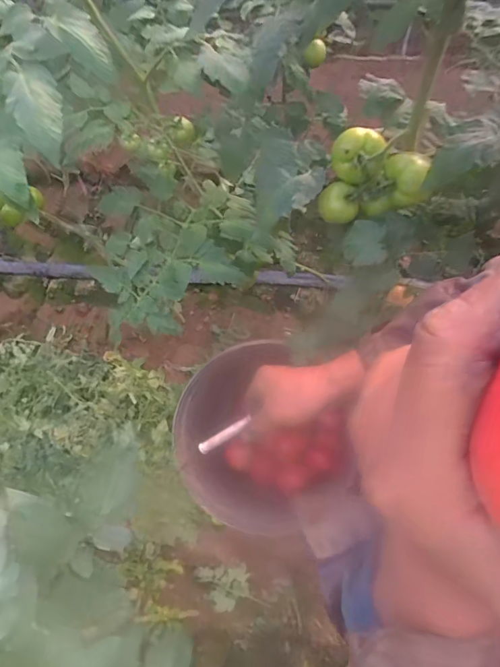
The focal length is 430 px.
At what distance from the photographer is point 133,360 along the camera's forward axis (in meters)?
1.53

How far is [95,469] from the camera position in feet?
4.48

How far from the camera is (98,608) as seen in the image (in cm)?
50.7

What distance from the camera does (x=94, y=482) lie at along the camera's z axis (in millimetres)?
1379

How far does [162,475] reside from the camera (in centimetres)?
134.6

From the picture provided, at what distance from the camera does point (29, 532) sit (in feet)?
1.30

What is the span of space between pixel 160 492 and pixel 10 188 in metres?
1.10

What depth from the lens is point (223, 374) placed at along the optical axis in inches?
27.92

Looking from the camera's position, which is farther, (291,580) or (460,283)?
(291,580)

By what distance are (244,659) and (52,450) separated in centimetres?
86.0

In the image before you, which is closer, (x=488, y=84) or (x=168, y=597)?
(x=488, y=84)

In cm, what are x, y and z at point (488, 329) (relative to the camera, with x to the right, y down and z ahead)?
(5.5, -0.1, 9.8)

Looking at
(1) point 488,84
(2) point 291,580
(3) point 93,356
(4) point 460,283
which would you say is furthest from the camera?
(3) point 93,356

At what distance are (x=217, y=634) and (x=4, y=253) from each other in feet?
5.25

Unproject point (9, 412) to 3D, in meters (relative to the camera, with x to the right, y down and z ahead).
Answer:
(-0.759, 0.250, 1.351)

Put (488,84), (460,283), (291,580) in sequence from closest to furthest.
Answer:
(460,283) → (488,84) → (291,580)

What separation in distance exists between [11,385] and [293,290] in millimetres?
1026

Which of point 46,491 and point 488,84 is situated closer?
point 488,84

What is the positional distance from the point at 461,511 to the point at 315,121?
0.58m

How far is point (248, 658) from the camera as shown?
4.219 feet

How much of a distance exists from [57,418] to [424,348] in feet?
4.72

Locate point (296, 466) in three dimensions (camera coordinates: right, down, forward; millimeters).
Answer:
(94, 267, 859)

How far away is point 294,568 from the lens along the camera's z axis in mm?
1326
